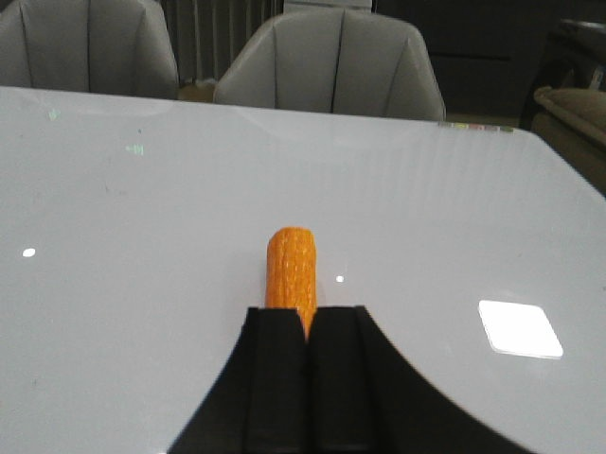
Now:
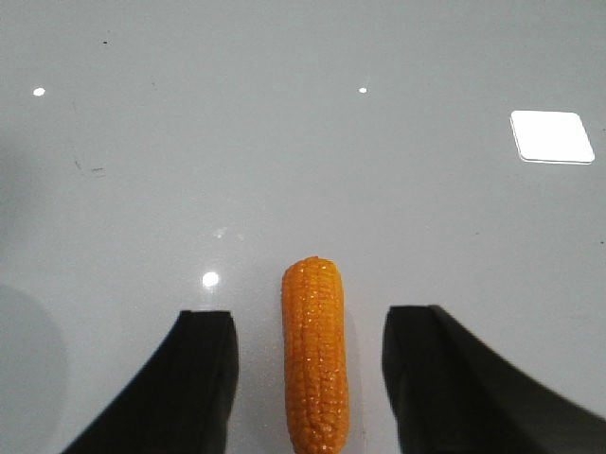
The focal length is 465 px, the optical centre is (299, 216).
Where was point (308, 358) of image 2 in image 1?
[286, 272]
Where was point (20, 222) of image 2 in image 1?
[55, 213]
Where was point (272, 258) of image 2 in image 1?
[259, 246]
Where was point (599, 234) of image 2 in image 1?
[519, 251]
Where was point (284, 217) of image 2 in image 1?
[271, 225]
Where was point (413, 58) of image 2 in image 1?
[376, 156]
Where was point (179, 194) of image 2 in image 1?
[188, 208]
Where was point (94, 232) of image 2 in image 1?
[115, 222]
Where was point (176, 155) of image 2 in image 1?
[188, 188]
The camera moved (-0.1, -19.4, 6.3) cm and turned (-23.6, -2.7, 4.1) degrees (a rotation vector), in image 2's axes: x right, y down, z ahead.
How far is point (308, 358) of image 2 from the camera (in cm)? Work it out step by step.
In image 1: (286, 272)
Lens distortion: small
Corrected for the turn = (286, 272) rotated by (23.6, 2.7, -4.1) degrees = (305, 76)
Parallax in y = 76 − 358 = -282 px
Pixels from centre = 76 − 216 = -140 px
Depth = (focal length × move down − pixels from centre × move ahead) / parallax = (465 × (-19.4) − (-140) × 6.3) / (-282) = (-9021 − (-882)) / (-282) = -8139 / (-282) = 28.9 cm
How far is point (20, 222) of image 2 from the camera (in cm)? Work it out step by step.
In image 1: (55, 213)
Lens distortion: small
Corrected for the turn = (55, 213) rotated by (23.6, 2.7, -4.1) degrees = (57, 31)
Parallax in y = 31 − 222 = -191 px
Pixels from centre = 31 − 216 = -185 px
Depth = (focal length × move down − pixels from centre × move ahead) / parallax = (465 × (-19.4) − (-185) × 6.3) / (-191) = (-9021 − (-1165.5)) / (-191) = -7855.5 / (-191) = 41.1 cm
